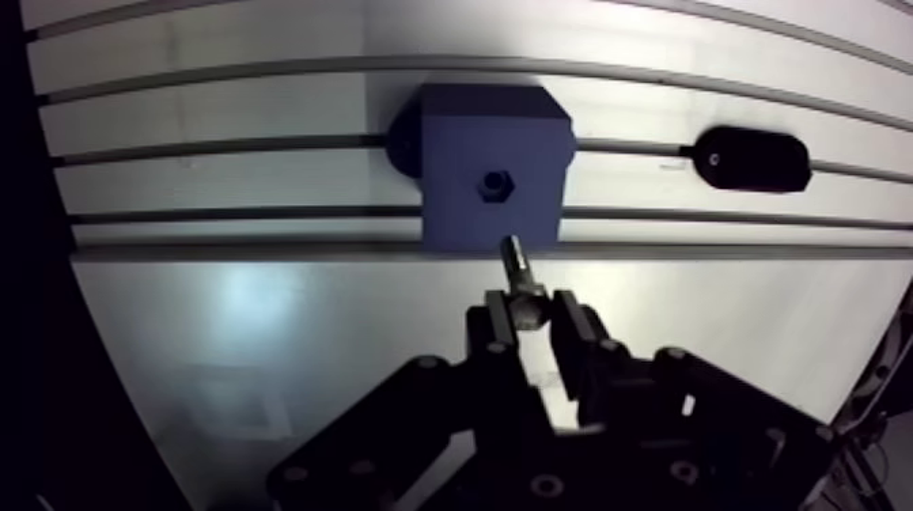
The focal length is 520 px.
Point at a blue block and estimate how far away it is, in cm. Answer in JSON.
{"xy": [492, 184], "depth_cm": 27.2}
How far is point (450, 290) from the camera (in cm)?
37.2
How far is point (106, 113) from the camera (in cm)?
29.8
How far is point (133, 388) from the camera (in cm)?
42.1
